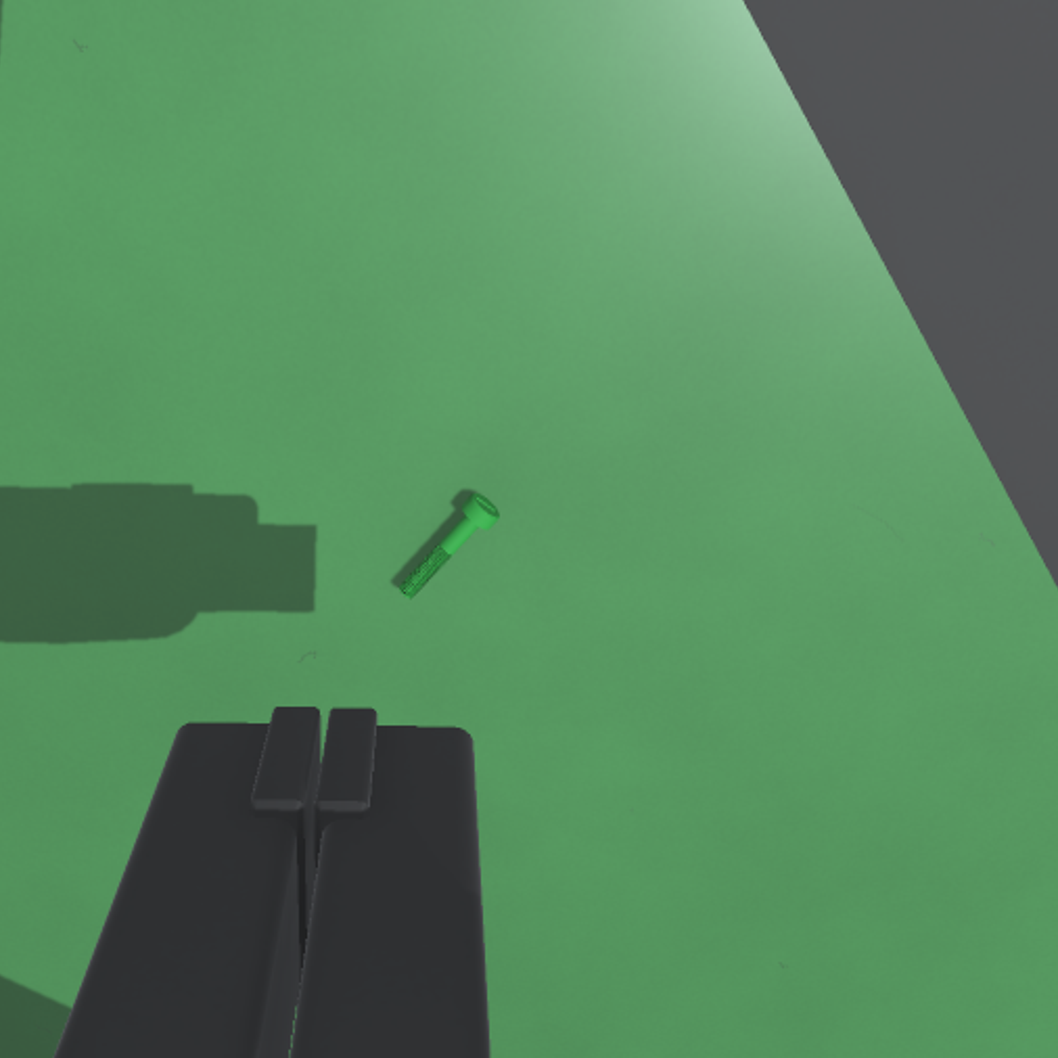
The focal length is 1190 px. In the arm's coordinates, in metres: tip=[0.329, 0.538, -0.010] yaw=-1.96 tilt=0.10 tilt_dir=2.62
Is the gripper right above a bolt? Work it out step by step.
Bolt: at (448, 546)
Spot straight below the gripper: (369, 506)
Error right in the image ≈ 0.011 m
Error up in the image ≈ -0.004 m
Image right, in the arm's axes = (cos(yaw), sin(yaw)) = (cos(-1.96), sin(-1.96)) = (-0.379, -0.925)
Image up, in the arm's axes = (-sin(yaw), cos(yaw)) = (0.925, -0.379)
Move = error right * image right + error up * image up = 0.011 * (-0.379, -0.925) + (-0.004) * (0.925, -0.379) = (-0.008, -0.009) m
Target = tip + move = (0.329, 0.538) + (-0.008, -0.009) = (0.321, 0.529) m
Length of the move = sqrt((-0.008)^2 + (-0.009)^2) = 0.012 m
Lined up (within 0.02 m)? 0.012 < 0.02, so yes
